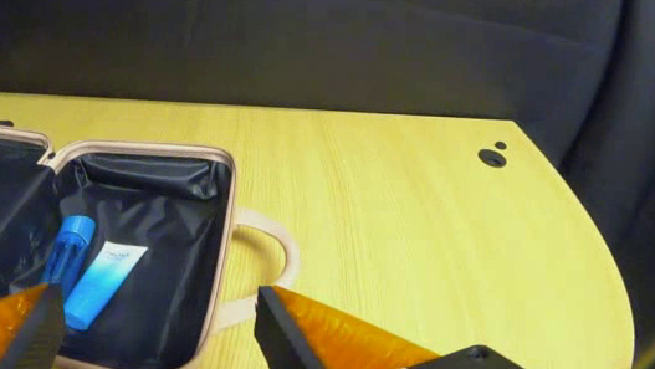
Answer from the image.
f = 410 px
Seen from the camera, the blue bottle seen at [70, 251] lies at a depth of 345 mm.
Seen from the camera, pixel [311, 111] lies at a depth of 697 mm.
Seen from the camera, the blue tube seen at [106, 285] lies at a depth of 331 mm.
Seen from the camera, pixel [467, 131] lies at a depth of 750 mm.
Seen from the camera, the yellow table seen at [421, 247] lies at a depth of 495 mm.
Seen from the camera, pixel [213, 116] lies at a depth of 638 mm.
